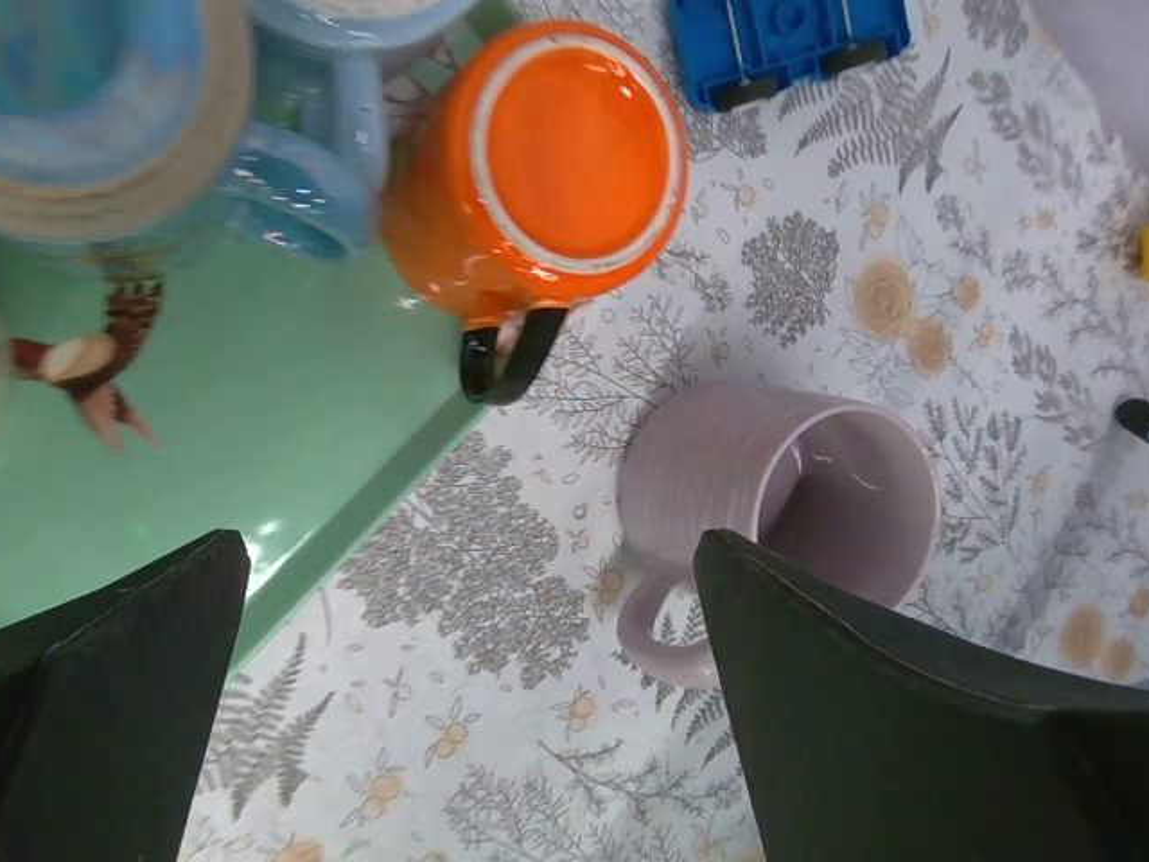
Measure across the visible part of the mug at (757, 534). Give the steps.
Real size ≈ 12.3 cm
Edges: (623, 534), (936, 534)
Apparent size = 936 - 623 = 313 px
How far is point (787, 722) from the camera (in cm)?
10.6
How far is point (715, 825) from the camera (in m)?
0.39
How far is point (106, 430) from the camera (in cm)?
27.2
